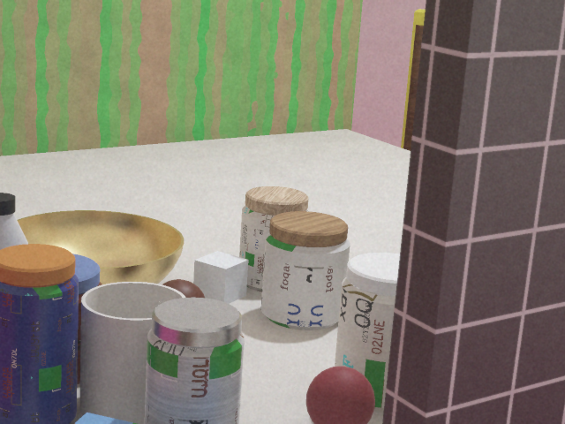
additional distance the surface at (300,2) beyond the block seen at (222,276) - 31.2 in
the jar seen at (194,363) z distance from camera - 31.1 in
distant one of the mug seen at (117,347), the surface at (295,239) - the surface at (295,239)
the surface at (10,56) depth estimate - 65.7 in
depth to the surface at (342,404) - 34.1 in
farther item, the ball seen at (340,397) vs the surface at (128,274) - the surface at (128,274)
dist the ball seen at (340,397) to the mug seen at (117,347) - 7.1 in
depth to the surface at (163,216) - 57.1 in
